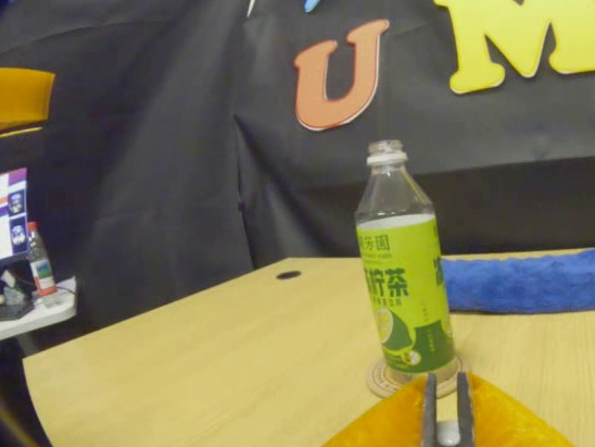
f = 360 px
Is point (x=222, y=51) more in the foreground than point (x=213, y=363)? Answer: No.
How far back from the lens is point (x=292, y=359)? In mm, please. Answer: About 362 mm.
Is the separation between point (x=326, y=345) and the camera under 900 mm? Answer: Yes.
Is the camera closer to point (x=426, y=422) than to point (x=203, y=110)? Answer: Yes.
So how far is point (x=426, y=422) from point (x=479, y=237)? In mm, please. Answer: About 585 mm.
